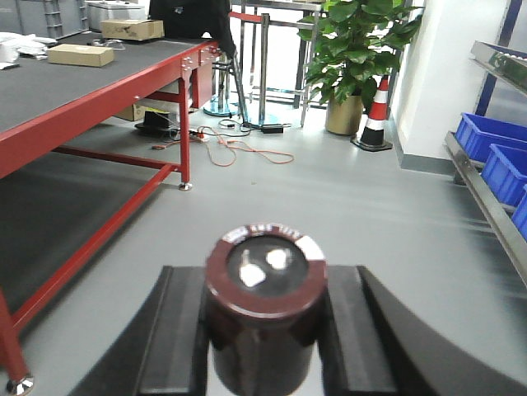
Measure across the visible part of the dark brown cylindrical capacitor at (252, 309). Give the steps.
Actual size ≈ 2.6 cm
Edges: (207, 309), (320, 309)
Apparent size = 320 - 207 = 113 px
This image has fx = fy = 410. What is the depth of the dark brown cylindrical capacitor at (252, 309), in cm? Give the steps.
Distance = focal length · actual size / apparent size = 410 · 2.6 / 113 = 9.4 cm
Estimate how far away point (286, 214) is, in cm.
215.3
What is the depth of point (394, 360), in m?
0.080
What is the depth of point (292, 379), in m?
0.106
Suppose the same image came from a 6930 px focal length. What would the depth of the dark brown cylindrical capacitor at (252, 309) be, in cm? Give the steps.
Distance = focal length · actual size / apparent size = 6930 · 2.6 / 113 = 159.5 cm
